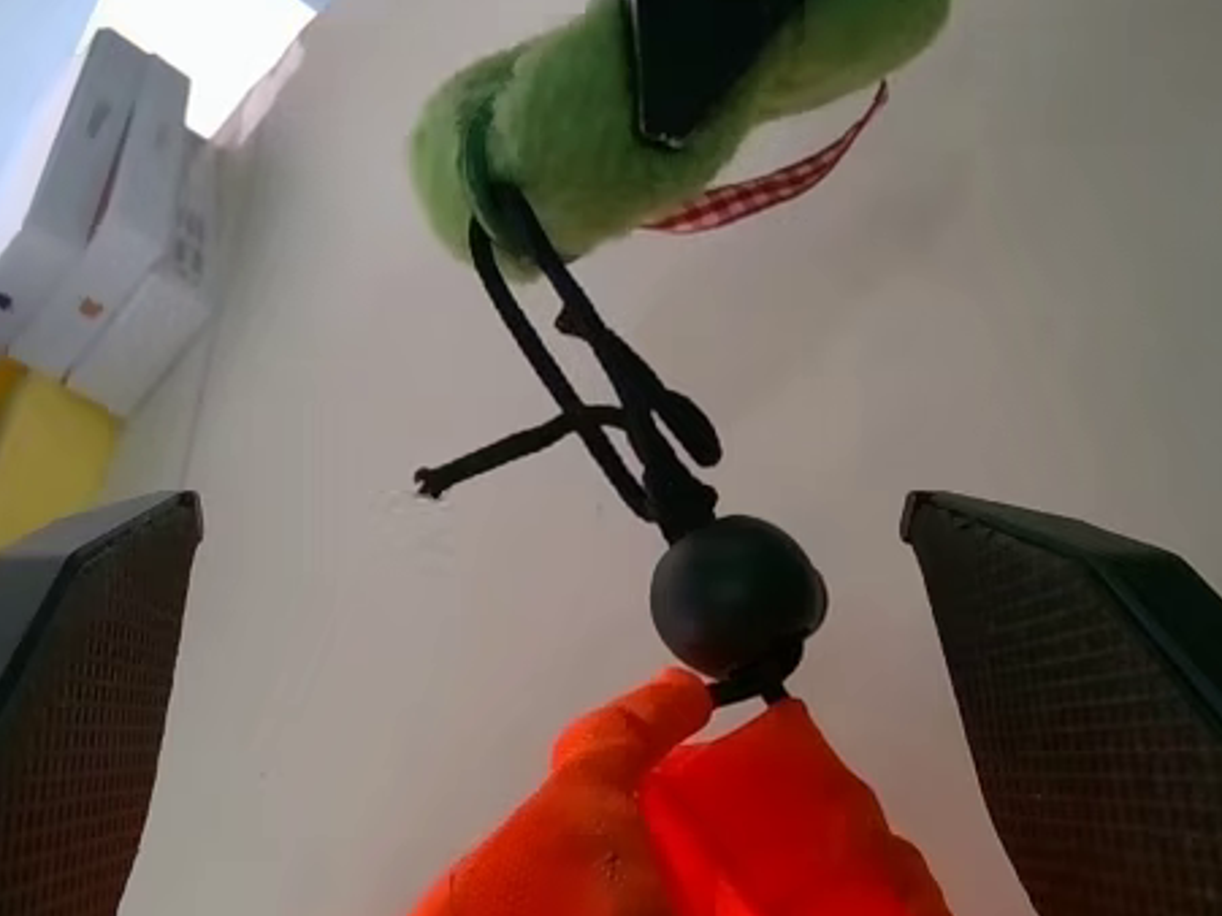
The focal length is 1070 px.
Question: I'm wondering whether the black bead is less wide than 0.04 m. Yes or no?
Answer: Yes

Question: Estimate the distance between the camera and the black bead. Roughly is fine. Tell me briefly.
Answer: It's 0.12 m away.

